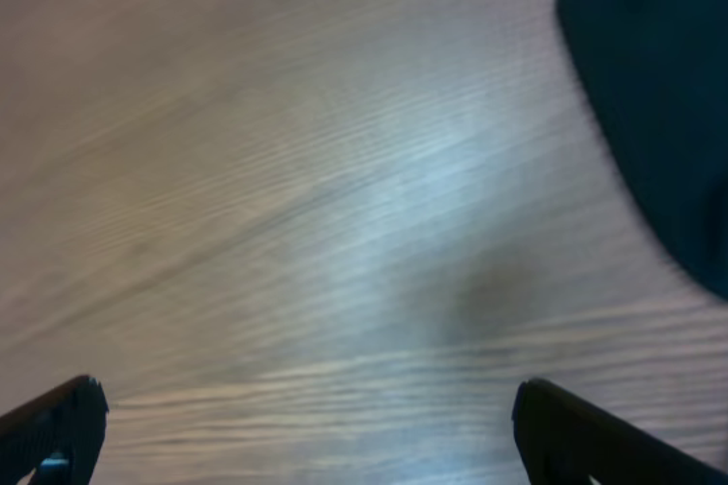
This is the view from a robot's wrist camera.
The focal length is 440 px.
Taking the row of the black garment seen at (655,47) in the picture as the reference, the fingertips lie below it.
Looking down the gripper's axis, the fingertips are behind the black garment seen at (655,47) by 18.0 cm.
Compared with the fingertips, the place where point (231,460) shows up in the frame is lower.
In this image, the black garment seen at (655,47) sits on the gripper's right.
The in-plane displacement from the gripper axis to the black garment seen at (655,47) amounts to 18.2 cm to the right and 6.9 cm up.
